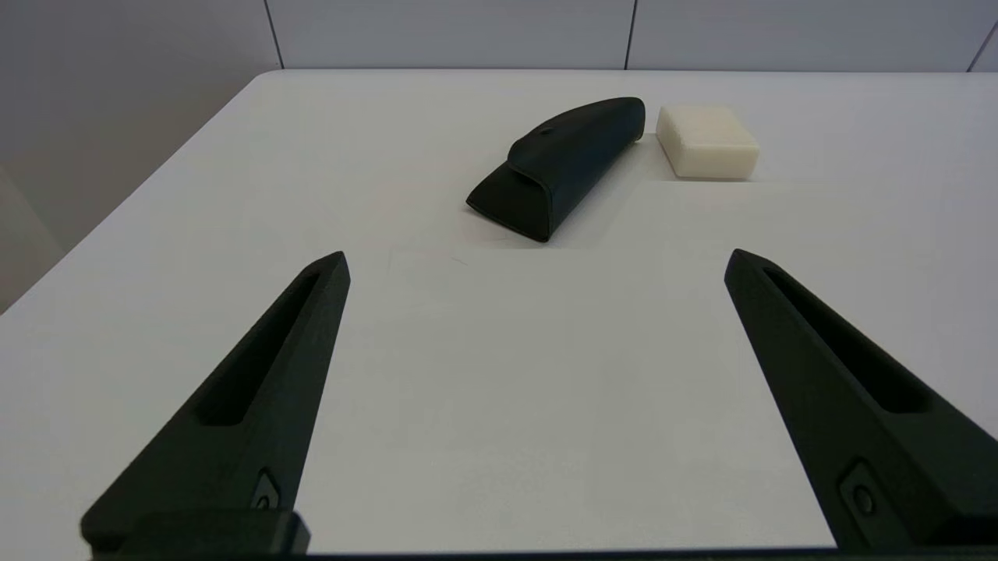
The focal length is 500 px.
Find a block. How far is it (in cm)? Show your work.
Location: (706, 142)
Endpoints: (657, 141), (757, 143)
Apparent span = √((757 - 657)² + (143 - 141)²) = 100 px
Actual span ≈ 7.8 cm
Depth = focal length · actual span / apparent span = 500 · 7.8 / 100 = 39.0 cm
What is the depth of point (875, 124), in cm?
47.7
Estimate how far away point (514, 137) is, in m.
0.448
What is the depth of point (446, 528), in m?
0.191
